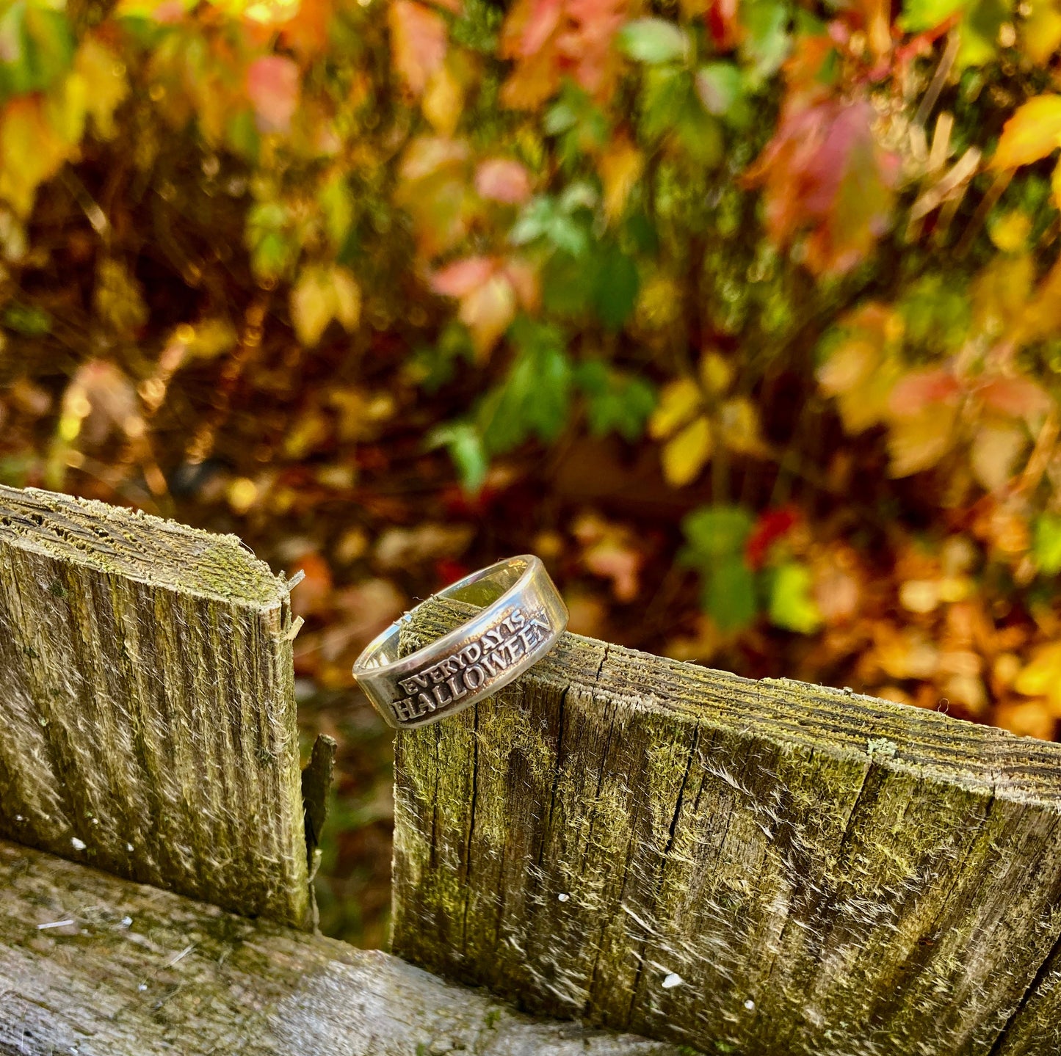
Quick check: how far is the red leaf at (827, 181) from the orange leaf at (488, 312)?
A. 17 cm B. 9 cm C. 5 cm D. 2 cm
A
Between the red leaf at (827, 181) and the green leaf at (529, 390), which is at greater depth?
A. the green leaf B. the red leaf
A
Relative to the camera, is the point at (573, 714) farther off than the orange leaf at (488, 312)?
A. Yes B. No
B
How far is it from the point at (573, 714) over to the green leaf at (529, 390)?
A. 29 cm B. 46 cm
A
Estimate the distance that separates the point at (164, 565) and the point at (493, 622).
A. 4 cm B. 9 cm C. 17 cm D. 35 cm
B
